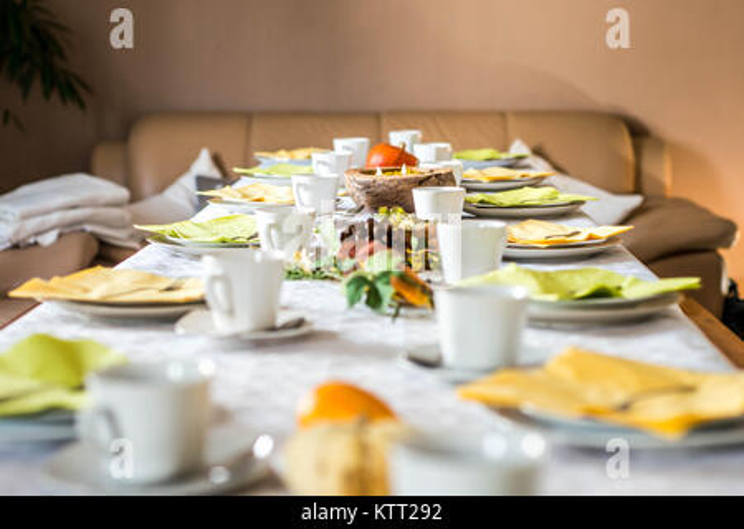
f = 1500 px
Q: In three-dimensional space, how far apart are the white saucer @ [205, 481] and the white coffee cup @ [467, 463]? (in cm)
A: 18.3 cm.
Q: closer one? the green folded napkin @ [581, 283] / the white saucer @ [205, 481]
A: The white saucer.
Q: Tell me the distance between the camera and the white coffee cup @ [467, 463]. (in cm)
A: 94.1 cm.
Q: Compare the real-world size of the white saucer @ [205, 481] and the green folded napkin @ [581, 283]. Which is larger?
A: The green folded napkin.
